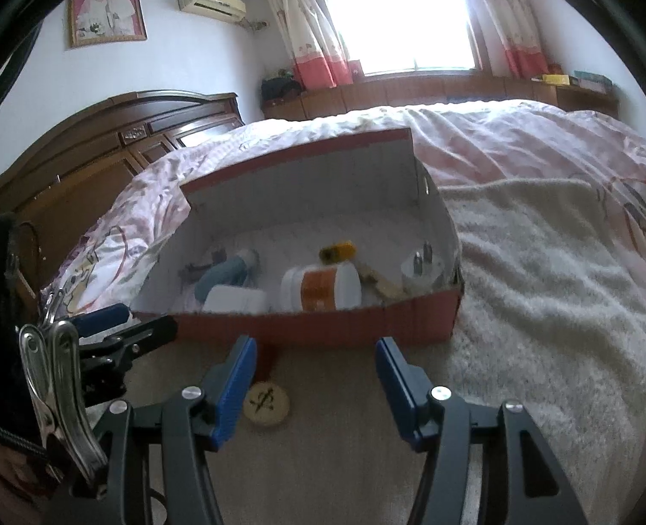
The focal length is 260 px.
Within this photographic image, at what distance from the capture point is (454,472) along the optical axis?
41mm

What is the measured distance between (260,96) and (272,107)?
0.628ft

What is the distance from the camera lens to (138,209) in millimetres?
529

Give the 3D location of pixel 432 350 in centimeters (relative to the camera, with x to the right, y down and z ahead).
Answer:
(7.2, 5.7, 15.3)

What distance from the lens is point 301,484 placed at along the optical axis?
0.111 meters

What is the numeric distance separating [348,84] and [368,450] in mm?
2486

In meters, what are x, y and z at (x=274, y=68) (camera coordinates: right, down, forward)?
(-0.486, -2.084, 2.187)

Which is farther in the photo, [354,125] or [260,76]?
[260,76]

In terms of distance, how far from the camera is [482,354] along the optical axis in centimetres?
13.9

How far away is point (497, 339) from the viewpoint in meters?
0.142

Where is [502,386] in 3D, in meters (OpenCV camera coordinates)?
(0.112, 0.074, 0.119)

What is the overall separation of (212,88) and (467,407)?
7.067 feet

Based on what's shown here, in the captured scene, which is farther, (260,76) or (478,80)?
(260,76)

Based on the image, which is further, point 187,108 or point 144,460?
point 187,108

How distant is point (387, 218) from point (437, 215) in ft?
0.244

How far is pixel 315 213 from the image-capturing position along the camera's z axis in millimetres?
296

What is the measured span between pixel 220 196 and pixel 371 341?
24.1 cm

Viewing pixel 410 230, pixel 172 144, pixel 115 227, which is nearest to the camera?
pixel 410 230

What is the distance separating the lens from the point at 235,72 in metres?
1.761

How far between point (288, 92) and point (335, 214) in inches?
93.77

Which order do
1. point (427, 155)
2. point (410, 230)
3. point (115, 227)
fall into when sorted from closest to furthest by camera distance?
point (410, 230), point (427, 155), point (115, 227)

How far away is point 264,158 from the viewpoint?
0.831 ft

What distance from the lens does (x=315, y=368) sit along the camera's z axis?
6.62 inches
